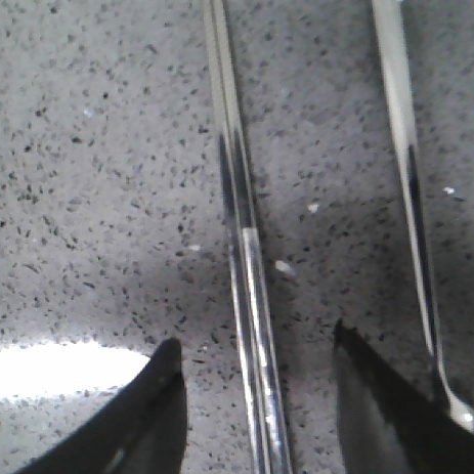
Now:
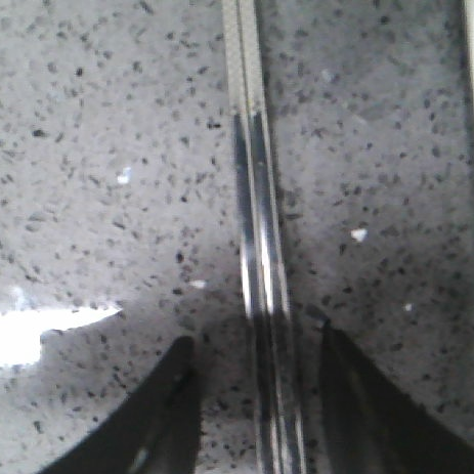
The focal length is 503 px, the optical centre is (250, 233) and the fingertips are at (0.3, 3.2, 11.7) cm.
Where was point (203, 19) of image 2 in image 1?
[193, 56]
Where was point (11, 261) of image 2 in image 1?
[56, 234]
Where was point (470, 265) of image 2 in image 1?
[396, 228]
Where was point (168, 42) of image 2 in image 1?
[169, 73]
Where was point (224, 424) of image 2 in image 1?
[217, 354]
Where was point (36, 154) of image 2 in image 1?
[74, 155]
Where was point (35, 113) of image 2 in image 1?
[73, 125]
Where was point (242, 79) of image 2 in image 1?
[222, 98]
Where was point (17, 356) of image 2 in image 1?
[59, 306]
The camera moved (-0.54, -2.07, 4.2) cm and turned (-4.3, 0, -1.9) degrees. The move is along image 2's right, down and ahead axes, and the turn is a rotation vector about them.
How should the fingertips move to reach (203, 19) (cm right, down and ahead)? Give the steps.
In image 1: (193, 56)
Lens distortion: small
Without the rotation = (193, 56) rotated by (4.3, 0, 1.9) degrees = (198, 10)
Disparity in y = 10 - 19 = -9 px, too small to triangulate
Depth ≈ 11.8 cm
Right of the camera = (x - centre x) × depth / focal length = (203 - 250) × 11.8 / 503 = -1.1 cm
Down from the camera = (y - centre y) × depth / focal length = (19 - 233) × 11.8 / 503 = -5.0 cm
From the fingertips = (right, down, depth) - fingertips = (-1.1, -5.0, 11.8) - (0.3, 3.2, 11.7) = (-1.4, -8.2, 0.1) cm
Would closing now pinch that exact spot? no
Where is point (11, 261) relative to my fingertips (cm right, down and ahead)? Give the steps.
In image 1: (56, 234)
Lens distortion: small
Without the rotation = (56, 234) rotated by (4.3, 0, 1.9) degrees = (56, 190)
Disparity in y = 190 - 261 = -71 px
Pixels from centre = 190 - 233 = -43 px
Depth = (focal length × move down - pixels from centre × move ahead) / disparity = (503 × (-2.07) - (-43) × 4.2) / (-71) = (-1041.21 - (-180.6)) / (-71) = -860.61 / (-71) = 12.1 cm
Right of the camera = (x - centre x) × depth / focal length = (11 - 250) × 12.1 / 503 = -5.7 cm
Down from the camera = (y - centre y) × depth / focal length = (261 - 233) × 12.1 / 503 = 0.7 cm
From the fingertips = (right, down, depth) - fingertips = (-5.7, 0.7, 12.1) - (0.3, 3.2, 11.7) = (-6.0, -2.5, 0.4) cm
Would closing now pinch that exact spot? no
